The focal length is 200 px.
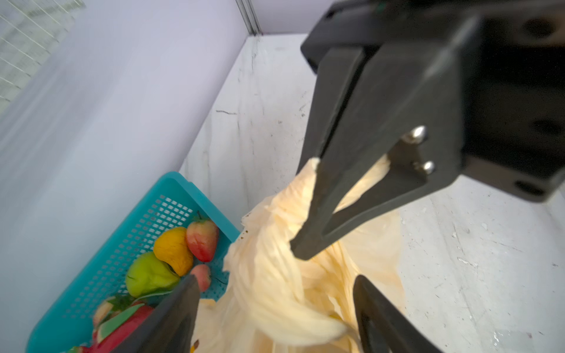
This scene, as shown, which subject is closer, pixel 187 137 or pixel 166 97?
pixel 166 97

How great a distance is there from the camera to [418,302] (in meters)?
0.278

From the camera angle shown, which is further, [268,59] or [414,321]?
[268,59]

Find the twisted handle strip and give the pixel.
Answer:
(262, 262)

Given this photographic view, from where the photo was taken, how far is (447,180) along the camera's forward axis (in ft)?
0.285

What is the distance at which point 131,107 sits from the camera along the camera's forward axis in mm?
405

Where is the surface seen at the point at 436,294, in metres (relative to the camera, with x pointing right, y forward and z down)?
(0.221, 0.275, 0.157)

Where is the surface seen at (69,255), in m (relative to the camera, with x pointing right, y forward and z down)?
(-0.381, 0.361, 0.140)

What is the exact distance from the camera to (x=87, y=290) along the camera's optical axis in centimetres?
35.1

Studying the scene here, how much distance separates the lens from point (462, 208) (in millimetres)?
303

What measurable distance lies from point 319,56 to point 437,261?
1.099 feet

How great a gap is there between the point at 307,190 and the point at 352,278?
6.9 centimetres

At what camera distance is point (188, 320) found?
0.085m

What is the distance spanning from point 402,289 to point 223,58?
664 millimetres

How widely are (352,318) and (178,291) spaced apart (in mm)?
84

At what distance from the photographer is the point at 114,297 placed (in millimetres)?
370

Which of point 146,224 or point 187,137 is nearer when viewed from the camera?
point 146,224

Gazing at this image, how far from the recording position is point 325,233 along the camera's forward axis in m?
0.085
